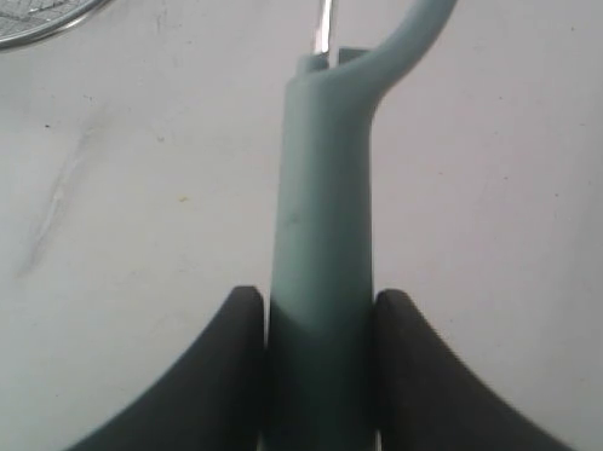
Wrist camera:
> Estimate depth: pixel [538, 194]. Give it in cm. Leave out the unit.
30.7
> which is deeper pixel [505, 325] or pixel [362, 282]
pixel [505, 325]
> Need depth of pixel [589, 53] from the camera. Give it in cm. Leave out the unit.
31.1
> The peeler at [320, 190] is how far from the camera in cm? Leave out the unit.
11.3
> What's the length of the vector from pixel [505, 325] to the peeler at [320, 190] in cm? Leave out the unit.
22.0
> How far back from the lens is pixel [167, 129] in cm? Leave out the unit.
31.7
> Compute the depth of pixel [392, 117] in camera coordinates. Give it in cm. Leave out the unit.
31.4
> From this vantage point, how far off is pixel [59, 204] in cm? Leave out the unit.
31.4
